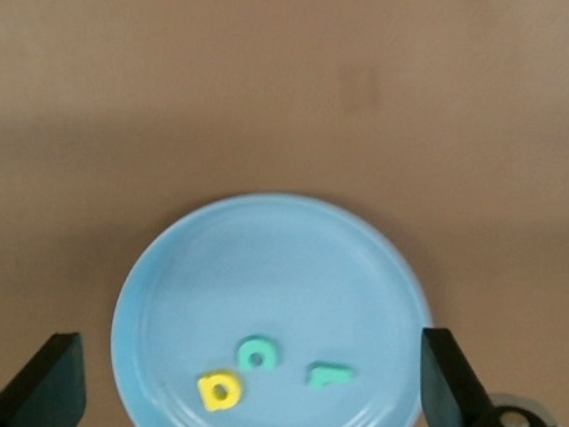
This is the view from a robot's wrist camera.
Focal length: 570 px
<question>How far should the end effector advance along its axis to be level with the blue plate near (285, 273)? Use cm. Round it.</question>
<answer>20 centimeters.</answer>
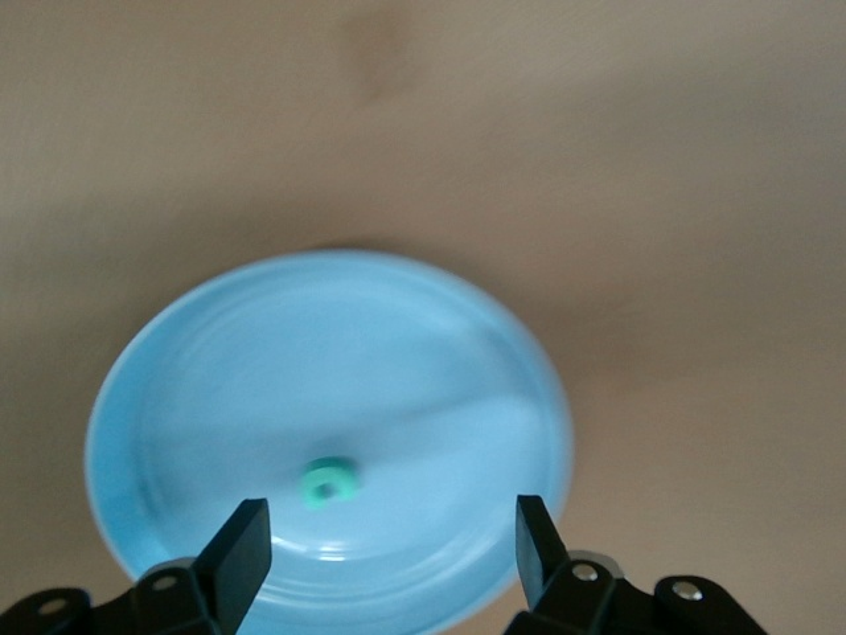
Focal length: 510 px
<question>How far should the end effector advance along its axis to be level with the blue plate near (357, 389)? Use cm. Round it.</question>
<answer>6 centimeters.</answer>
